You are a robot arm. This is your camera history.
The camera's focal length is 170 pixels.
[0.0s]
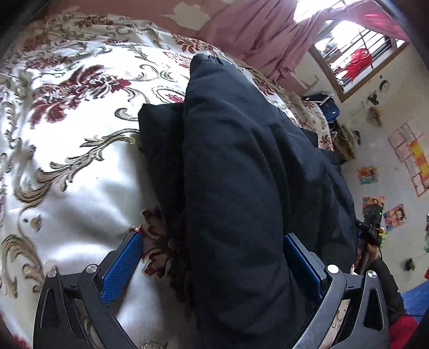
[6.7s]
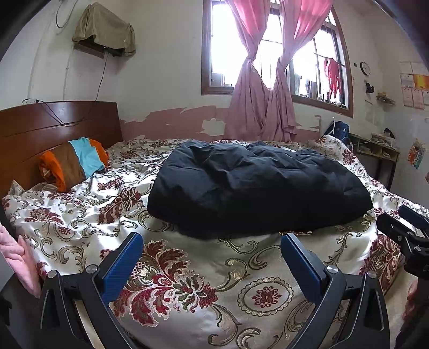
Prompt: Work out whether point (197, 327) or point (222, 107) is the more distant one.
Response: point (222, 107)

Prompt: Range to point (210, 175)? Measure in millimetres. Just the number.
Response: 346

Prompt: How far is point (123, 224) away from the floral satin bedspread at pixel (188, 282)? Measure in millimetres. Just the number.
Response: 210

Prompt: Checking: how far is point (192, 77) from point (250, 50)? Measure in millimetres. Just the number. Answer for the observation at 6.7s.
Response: 649

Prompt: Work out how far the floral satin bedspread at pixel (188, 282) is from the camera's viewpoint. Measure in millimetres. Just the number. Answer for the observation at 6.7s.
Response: 224

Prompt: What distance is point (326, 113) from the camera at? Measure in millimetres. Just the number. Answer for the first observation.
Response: 1028

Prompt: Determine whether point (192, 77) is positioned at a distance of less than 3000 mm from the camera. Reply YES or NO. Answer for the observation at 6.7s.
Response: YES

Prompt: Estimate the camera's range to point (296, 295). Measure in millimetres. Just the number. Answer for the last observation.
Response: 191

